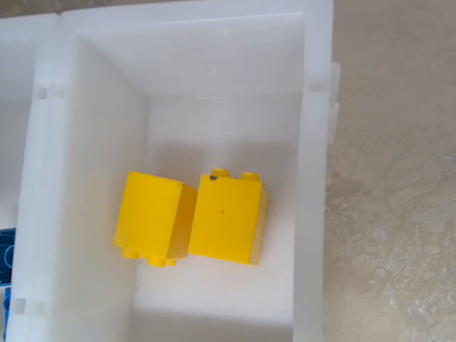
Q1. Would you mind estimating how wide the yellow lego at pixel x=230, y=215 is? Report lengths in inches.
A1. 1.4 inches.

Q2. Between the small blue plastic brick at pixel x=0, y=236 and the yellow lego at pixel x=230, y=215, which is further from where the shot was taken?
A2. The small blue plastic brick.

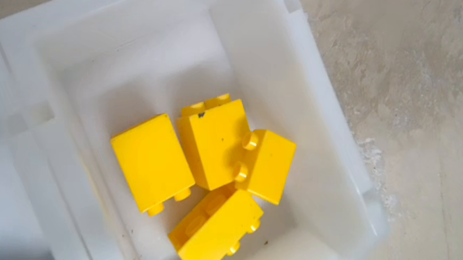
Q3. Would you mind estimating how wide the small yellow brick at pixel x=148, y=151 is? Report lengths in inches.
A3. 1.2 inches.

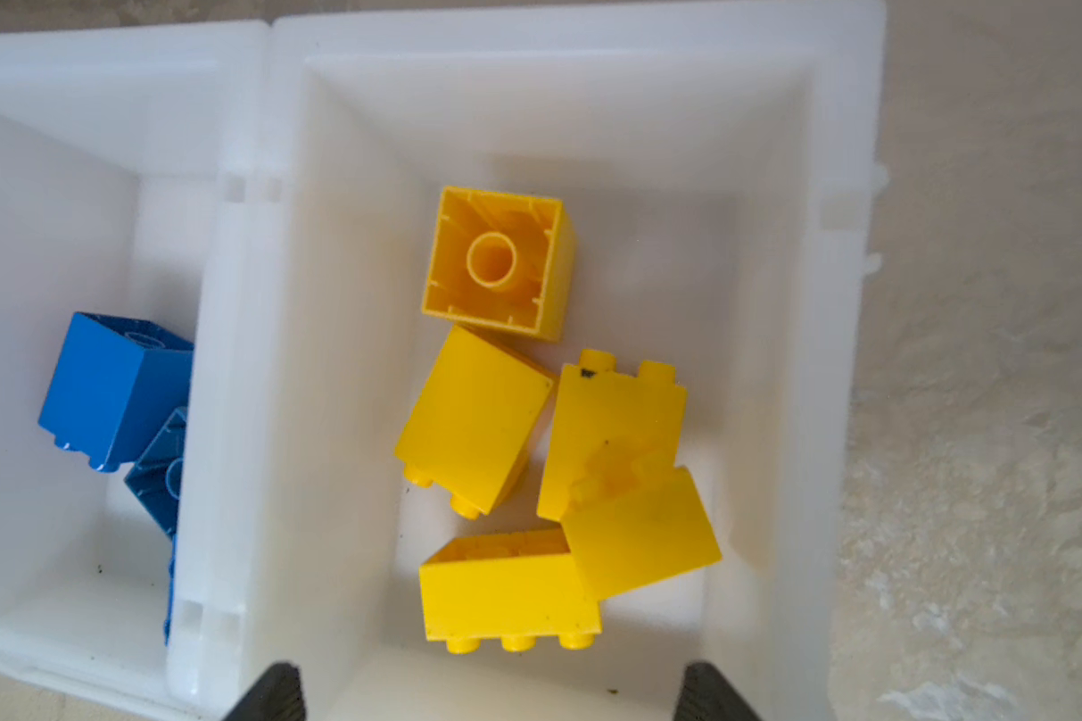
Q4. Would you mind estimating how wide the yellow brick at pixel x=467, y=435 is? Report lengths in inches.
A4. 1.3 inches.

